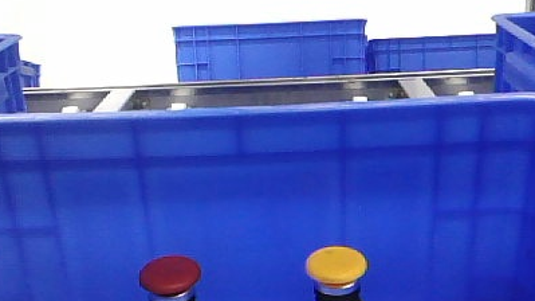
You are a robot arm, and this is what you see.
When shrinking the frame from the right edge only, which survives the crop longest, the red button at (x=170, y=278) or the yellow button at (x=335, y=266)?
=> The red button.
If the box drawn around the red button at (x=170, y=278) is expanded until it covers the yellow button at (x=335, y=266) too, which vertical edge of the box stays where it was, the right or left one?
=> Left.
